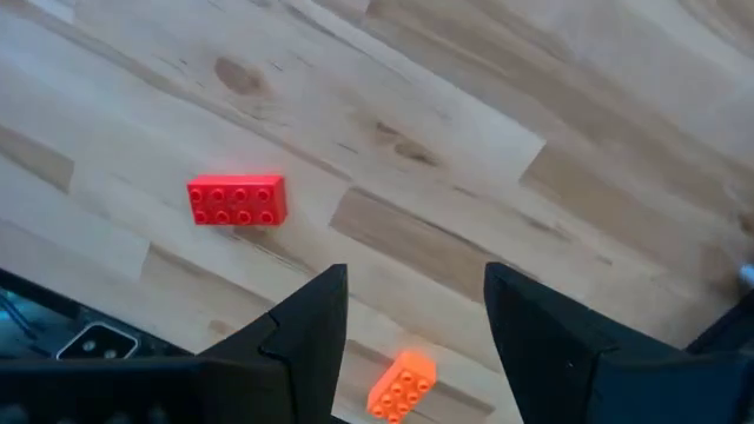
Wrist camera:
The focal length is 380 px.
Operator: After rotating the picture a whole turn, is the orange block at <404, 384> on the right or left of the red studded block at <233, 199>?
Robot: right
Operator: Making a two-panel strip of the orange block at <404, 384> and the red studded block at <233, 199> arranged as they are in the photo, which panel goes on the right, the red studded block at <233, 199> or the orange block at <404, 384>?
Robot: the orange block
